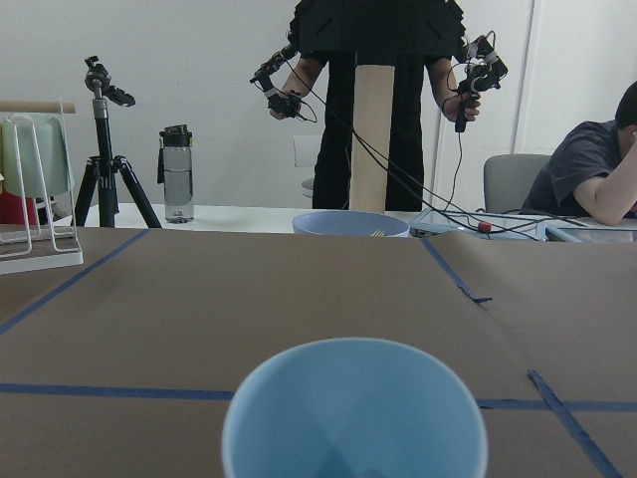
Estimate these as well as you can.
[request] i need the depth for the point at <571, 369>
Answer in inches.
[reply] 13.3 inches.
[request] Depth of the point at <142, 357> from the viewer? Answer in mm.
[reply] 336 millimetres.
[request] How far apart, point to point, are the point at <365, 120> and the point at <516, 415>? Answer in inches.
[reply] 39.8 inches.
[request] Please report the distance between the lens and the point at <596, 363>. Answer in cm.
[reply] 34.6 centimetres.
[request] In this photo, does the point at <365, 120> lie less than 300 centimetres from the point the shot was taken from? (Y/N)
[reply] Y.
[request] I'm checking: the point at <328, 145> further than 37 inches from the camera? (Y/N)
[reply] Y.
